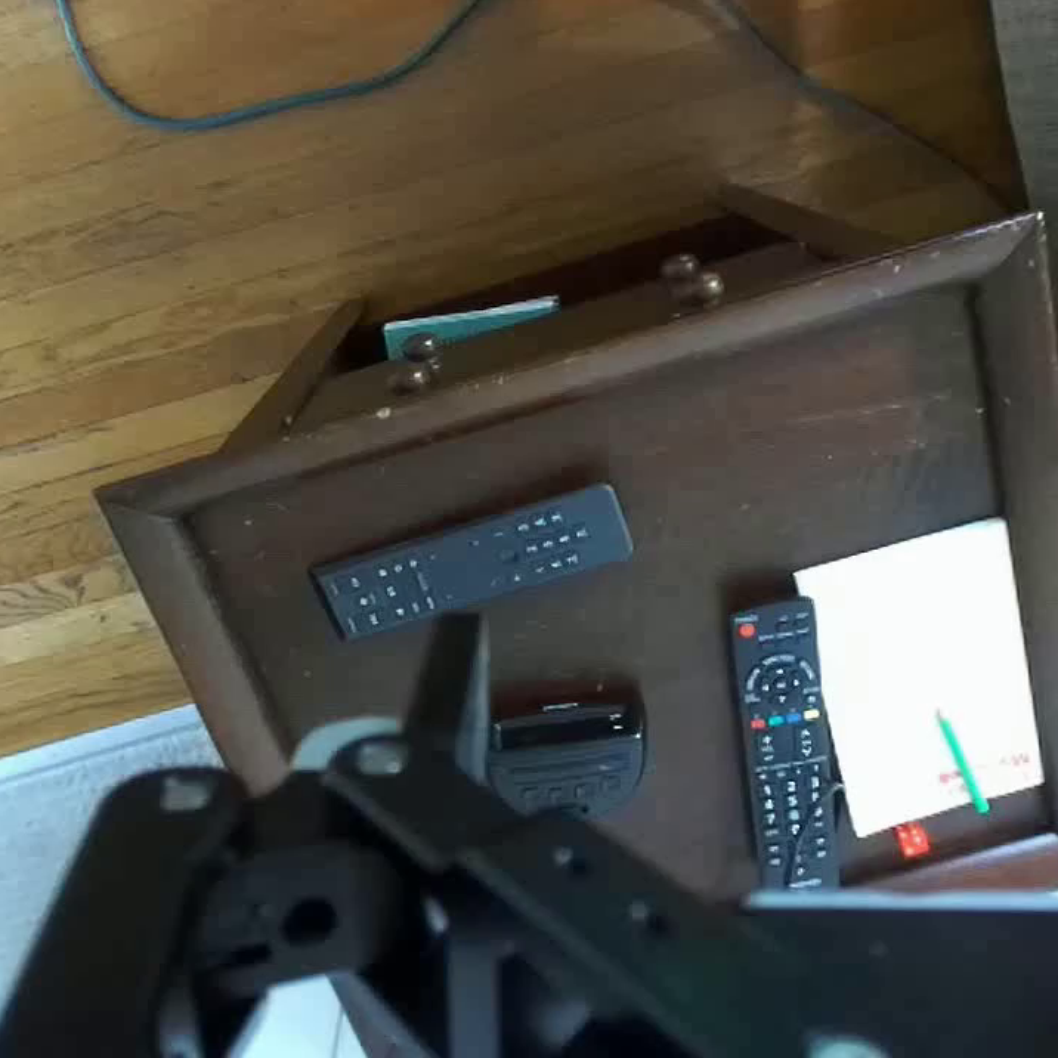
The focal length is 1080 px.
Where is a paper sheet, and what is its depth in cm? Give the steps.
Pixel: (919, 609)
Edge pixels: (825, 699), (1024, 655)
Apparent size = √((1024 − 825)² + (699 − 655)²) = 204 px
Physical size ≈ 12.2 cm
Distance from the camera = focal length × physical size ÷ apparent size = 1080 × 12.2 ÷ 204 = 64.6 cm
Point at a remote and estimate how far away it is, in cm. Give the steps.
Pixel: (775, 631)
Edge pixels: (744, 752), (829, 741)
Apparent size = √((829 − 744)² + (752 − 741)²) = 86 px
Physical size ≈ 5.2 cm
Distance from the camera = focal length × physical size ÷ apparent size = 1080 × 5.2 ÷ 86 = 65.3 cm
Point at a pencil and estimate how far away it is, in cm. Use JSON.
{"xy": [952, 742], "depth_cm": 67.4}
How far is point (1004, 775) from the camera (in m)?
0.68
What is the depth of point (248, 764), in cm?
63.6
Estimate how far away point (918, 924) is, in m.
0.09
